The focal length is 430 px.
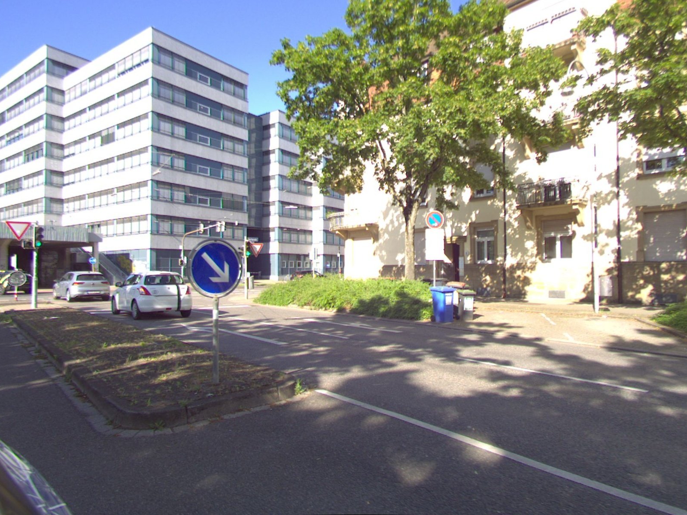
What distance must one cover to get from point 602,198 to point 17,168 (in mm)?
77873

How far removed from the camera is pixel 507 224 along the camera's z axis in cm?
2076

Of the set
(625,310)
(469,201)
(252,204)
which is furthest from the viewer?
(252,204)

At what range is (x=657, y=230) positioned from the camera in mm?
16272

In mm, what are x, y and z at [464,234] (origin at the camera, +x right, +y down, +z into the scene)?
(6525, -1223, 22768)

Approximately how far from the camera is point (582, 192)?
1808 cm

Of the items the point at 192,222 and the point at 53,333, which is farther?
the point at 192,222

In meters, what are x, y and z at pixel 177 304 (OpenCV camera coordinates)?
(-5.15, 1.43, 13.61)

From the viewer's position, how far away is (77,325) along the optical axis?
1073 cm

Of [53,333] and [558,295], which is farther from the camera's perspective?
[558,295]

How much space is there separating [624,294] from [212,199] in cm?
4838

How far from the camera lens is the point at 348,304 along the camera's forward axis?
16.0m

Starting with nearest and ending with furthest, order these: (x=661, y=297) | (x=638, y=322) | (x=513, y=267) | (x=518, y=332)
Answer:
1. (x=518, y=332)
2. (x=638, y=322)
3. (x=661, y=297)
4. (x=513, y=267)

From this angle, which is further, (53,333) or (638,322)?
(638,322)

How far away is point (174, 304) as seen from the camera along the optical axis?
13726mm

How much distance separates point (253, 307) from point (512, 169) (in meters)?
14.0

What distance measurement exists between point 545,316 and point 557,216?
23.2 feet

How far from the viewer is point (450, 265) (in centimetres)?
2477

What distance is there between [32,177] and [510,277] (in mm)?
68634

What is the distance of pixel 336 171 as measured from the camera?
19865 mm

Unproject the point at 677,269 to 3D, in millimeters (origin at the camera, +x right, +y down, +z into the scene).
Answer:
(12571, 450, 15578)

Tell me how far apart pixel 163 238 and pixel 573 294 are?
4395cm

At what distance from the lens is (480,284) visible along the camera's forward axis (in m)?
21.9
